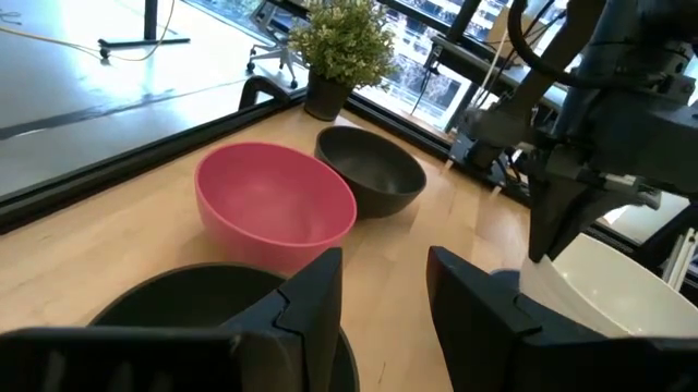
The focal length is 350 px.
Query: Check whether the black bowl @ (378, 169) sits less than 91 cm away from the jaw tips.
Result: Yes.
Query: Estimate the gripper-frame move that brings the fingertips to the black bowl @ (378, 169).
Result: Right 2.8 cm, down 8.1 cm and forward 41.4 cm.
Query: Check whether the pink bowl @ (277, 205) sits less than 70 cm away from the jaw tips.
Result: Yes.
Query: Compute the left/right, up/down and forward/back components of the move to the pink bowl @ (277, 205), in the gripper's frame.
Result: Left 9.4 cm, down 8.4 cm and forward 27.0 cm.
